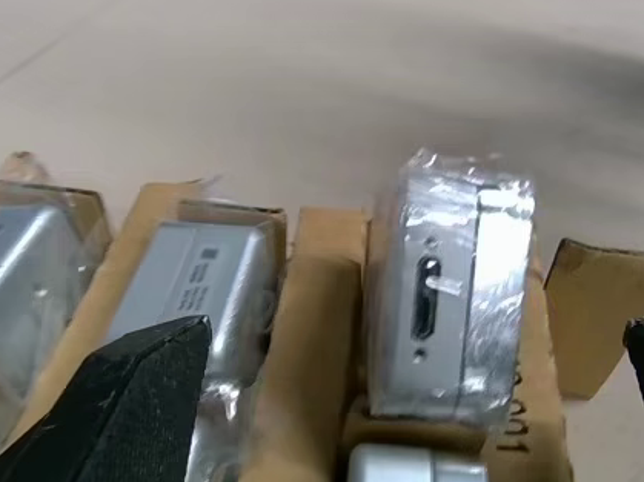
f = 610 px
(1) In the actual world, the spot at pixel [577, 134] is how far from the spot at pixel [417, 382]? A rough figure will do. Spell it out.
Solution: One hundred ninety-one millimetres
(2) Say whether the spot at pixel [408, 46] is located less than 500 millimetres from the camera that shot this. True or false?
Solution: True
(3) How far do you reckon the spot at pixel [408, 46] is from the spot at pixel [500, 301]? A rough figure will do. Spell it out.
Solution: Two hundred twenty-seven millimetres
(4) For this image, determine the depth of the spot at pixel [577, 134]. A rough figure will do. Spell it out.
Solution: Two hundred forty-nine millimetres
